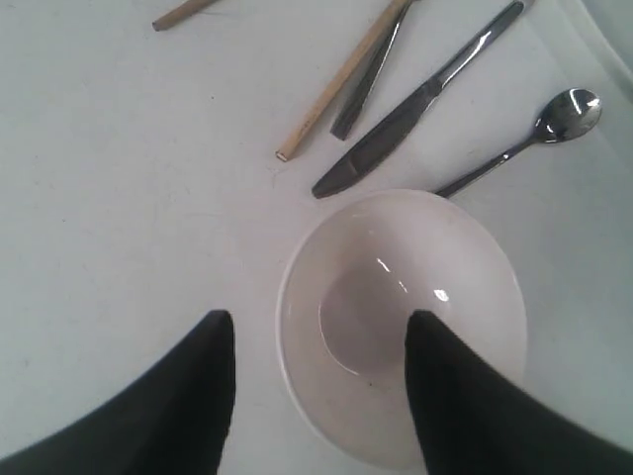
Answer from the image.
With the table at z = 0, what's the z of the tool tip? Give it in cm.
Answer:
12.0 centimeters
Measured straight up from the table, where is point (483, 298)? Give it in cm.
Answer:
3.7 centimeters
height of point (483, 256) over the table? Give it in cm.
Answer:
4.4 centimeters
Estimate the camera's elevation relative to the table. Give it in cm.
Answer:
23.9 centimeters
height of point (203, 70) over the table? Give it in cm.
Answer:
0.0 centimeters
